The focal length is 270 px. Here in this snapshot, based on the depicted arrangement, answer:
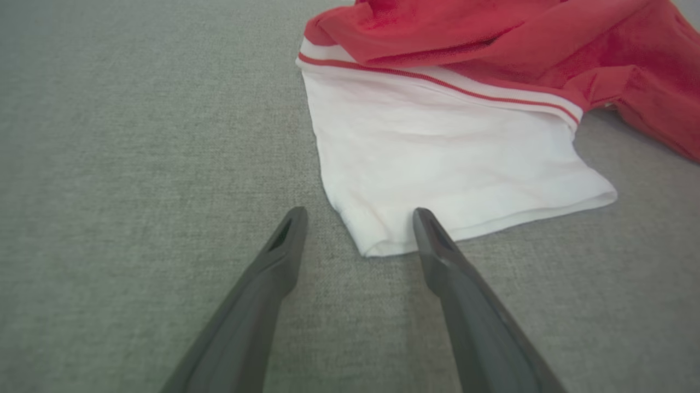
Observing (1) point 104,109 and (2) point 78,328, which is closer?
(2) point 78,328

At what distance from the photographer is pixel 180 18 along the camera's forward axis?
0.638ft

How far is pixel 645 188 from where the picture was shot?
13.4 centimetres

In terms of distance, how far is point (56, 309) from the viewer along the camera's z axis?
7.9 centimetres

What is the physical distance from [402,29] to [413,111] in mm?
39

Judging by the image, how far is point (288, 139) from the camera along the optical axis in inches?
4.92

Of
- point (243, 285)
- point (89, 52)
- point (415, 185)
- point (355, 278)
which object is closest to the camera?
point (243, 285)

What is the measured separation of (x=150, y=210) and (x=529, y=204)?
153mm

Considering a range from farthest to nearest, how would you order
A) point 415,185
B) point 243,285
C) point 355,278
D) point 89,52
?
point 89,52 → point 415,185 → point 355,278 → point 243,285

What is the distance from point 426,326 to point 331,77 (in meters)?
0.14

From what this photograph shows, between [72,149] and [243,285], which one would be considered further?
[72,149]

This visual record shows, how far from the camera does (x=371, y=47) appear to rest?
0.13 m

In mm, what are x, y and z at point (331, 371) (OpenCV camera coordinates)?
(-5, 55, 78)

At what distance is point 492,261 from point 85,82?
0.23 metres

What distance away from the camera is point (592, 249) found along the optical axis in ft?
0.35

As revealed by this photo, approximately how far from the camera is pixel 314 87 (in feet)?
0.49

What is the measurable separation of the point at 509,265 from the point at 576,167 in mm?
68

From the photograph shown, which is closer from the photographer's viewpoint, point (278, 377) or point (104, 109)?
point (278, 377)

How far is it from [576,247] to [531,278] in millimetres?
29

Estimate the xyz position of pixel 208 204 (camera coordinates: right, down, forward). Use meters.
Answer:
(-0.055, 0.007, 0.103)

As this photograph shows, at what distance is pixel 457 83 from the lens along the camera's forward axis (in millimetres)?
152

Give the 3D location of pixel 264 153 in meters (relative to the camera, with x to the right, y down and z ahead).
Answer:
(-0.038, -0.016, 0.119)

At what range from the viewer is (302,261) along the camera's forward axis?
94mm
